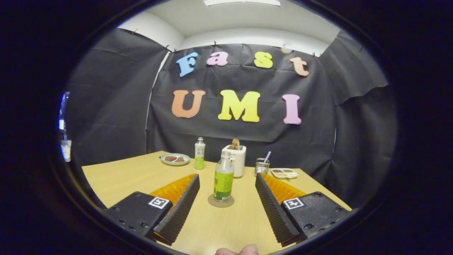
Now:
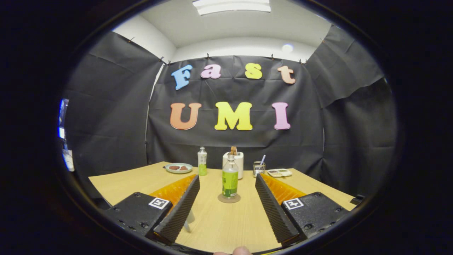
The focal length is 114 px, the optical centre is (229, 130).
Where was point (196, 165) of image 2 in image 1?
[193, 157]
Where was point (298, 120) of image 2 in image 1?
[310, 116]
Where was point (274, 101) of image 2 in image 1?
[285, 93]
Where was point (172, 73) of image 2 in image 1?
[177, 61]
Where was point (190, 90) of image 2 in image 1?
[194, 77]
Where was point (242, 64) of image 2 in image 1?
[252, 53]
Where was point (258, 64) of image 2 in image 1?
[269, 54]
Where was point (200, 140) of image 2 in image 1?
[202, 130]
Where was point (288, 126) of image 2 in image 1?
[298, 121]
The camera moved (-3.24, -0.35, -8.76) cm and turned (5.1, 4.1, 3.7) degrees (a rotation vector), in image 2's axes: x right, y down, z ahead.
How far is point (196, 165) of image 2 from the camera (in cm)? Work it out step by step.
Match in image 1: (193, 157)
Lens distortion: too large to triangulate
Depth by eye ≈ 92.2 cm
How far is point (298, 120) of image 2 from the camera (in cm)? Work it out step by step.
Match in image 1: (310, 116)
Lens distortion: too large to triangulate
Depth by eye ≈ 88.0 cm
